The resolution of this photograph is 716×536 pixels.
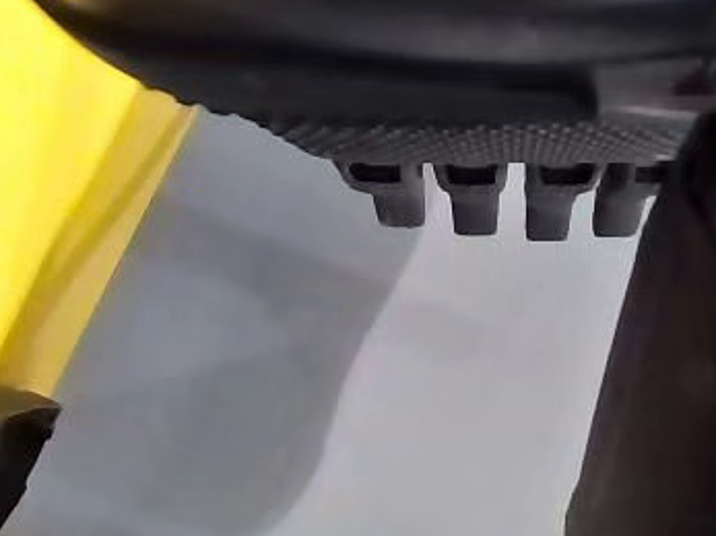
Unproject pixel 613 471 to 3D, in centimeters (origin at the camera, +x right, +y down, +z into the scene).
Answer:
(2.7, 2.2, 6.1)

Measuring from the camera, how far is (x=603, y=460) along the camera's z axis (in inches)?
2.49

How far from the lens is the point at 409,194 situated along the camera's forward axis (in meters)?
0.124

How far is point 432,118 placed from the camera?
0.069 m

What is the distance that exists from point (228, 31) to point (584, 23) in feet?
0.097

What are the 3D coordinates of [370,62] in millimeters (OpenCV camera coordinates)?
(1, -18, 56)

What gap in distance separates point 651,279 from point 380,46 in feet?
0.108

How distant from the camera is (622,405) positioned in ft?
0.197

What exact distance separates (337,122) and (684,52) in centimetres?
3.9

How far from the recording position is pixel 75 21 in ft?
0.205

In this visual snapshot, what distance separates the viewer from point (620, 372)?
6.1 cm

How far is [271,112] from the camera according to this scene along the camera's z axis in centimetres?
7.2

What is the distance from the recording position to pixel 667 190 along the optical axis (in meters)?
0.058

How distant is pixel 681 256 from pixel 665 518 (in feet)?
0.084

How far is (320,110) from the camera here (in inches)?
2.74

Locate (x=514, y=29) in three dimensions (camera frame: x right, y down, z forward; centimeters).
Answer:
(1.2, -1.9, 4.9)
